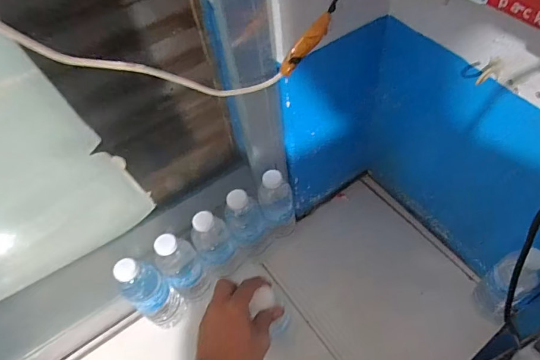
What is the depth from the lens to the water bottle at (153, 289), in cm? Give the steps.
Opposite edges: (119, 259), (177, 323)
Actual span across the view ~ 13.8 cm
Apparent span = sqrt((177 - 119)**2 + (323 - 259)**2) = 86 px
Focal length ~ 390 px
Distance from the camera = focal length * actual span / apparent span = 390 * 13.8 / 86 = 62.6 cm
